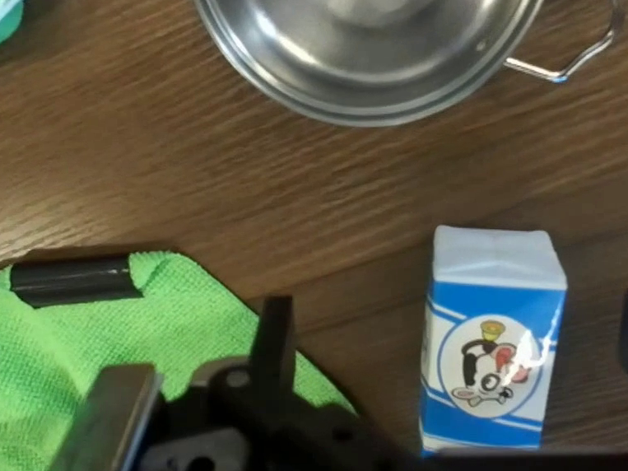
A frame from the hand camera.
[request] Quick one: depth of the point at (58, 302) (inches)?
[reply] 10.0
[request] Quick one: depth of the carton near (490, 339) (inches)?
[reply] 7.6
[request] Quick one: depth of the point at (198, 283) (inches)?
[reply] 9.8
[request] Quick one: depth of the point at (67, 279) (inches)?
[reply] 9.8
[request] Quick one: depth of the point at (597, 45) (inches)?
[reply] 6.7
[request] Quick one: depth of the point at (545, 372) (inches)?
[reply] 7.6
